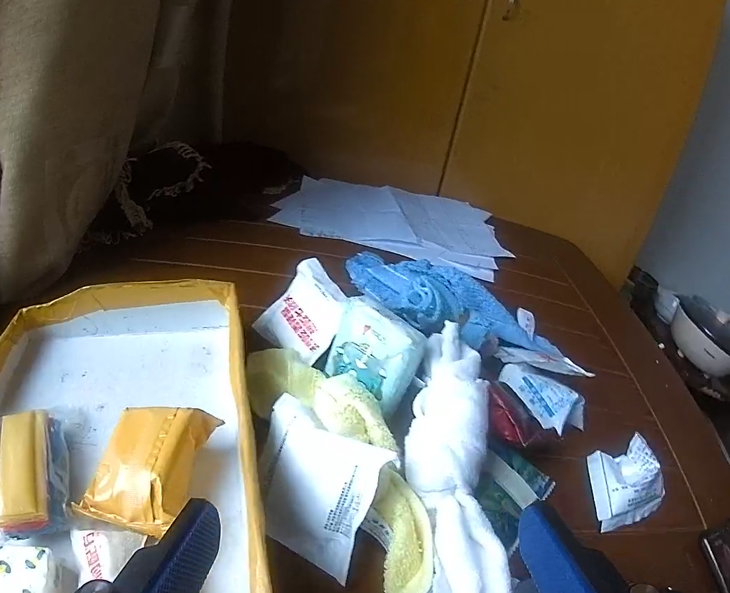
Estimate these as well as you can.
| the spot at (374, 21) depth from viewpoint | 59.8 centimeters. |
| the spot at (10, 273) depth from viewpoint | 29.1 centimeters. |
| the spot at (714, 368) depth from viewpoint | 91.0 centimeters. |
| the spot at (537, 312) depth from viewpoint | 47.0 centimeters. |
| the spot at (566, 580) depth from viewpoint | 7.1 centimeters. |
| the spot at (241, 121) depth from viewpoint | 68.9 centimeters. |
